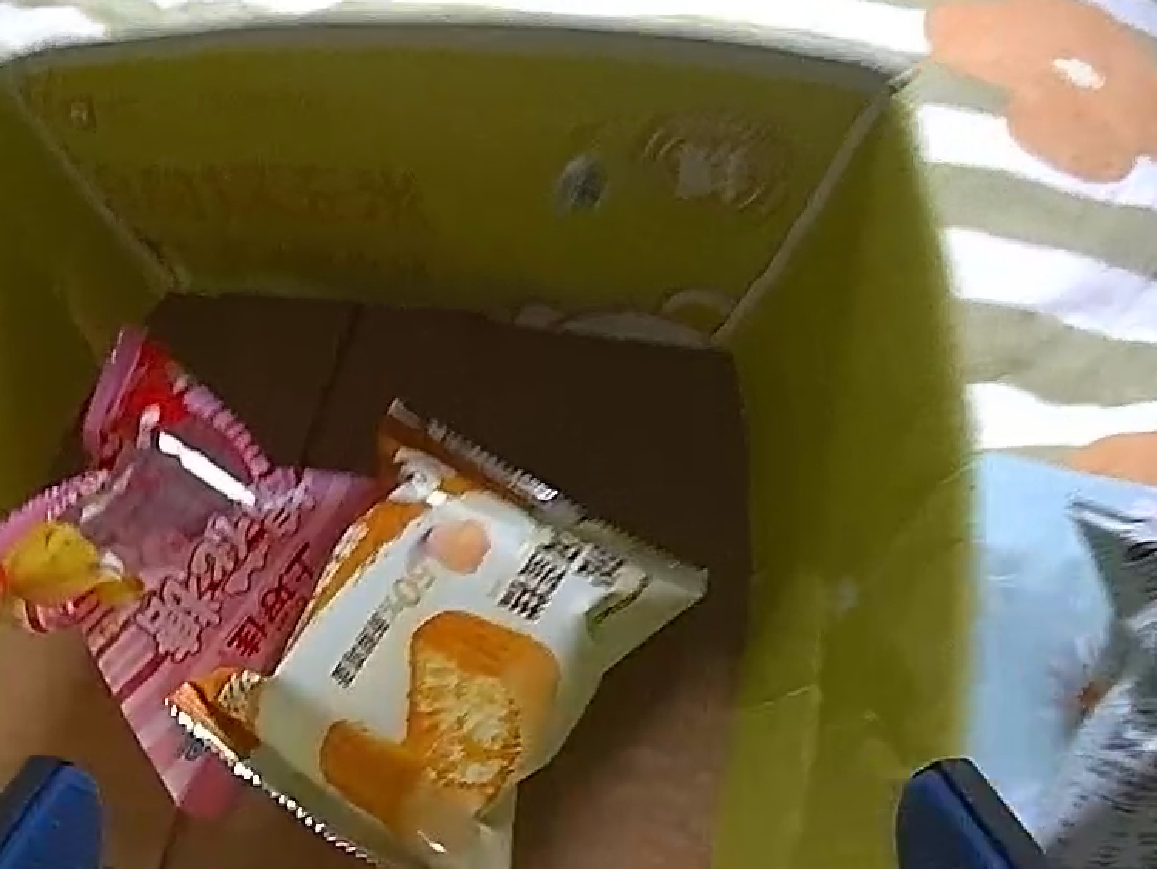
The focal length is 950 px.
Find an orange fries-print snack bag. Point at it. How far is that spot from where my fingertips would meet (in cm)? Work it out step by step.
Where the fingertips would meet: pixel (498, 763), depth: about 12.9 cm
Orange fries-print snack bag: pixel (460, 633), depth: about 21.6 cm
Ahead = object depth - fingertip depth = 21.6 - 12.9 = 8.7 cm
Right of the fingertips: about -0.8 cm
Down from the fingertips: about -0.6 cm
Straight-line distance = sqrt(ahead^2 + right^2 + down^2) = sqrt(8.7^2 + (-0.8)^2 + (-0.6)^2) = 8.8 cm
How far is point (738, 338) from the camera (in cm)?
30.2
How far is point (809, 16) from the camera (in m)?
0.693
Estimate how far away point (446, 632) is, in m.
0.216
